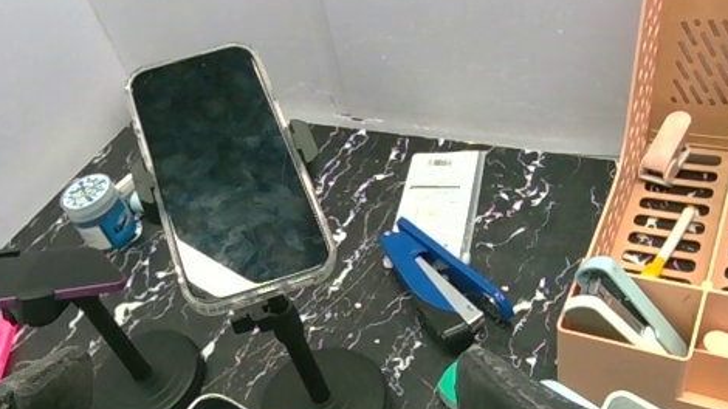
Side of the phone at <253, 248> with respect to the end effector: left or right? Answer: Left.
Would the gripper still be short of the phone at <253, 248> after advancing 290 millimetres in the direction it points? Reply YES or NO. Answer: NO.
